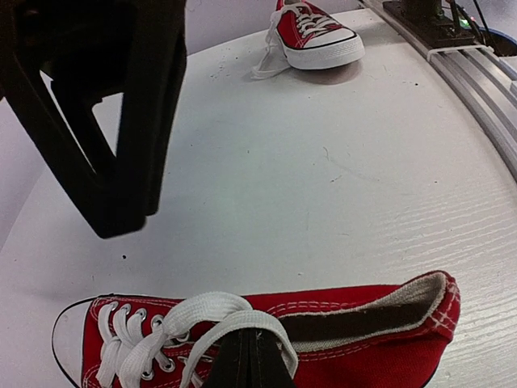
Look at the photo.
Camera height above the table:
16.4 cm
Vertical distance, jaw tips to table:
6.5 cm
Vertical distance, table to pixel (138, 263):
0.0 cm
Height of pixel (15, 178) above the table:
3.5 cm
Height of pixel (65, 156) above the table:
14.1 cm
